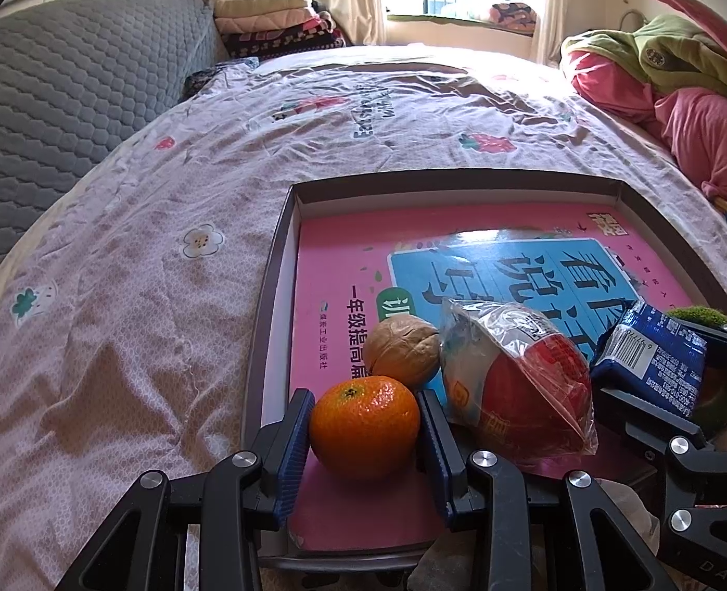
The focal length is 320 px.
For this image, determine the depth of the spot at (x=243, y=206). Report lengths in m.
0.246m.

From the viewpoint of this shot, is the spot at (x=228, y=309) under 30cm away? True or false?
True.

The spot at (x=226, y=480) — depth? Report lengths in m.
0.064m.

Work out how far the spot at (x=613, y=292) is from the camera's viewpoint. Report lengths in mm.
165mm.

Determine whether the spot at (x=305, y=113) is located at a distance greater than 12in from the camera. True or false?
True.

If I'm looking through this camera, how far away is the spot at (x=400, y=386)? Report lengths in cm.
10.9cm.

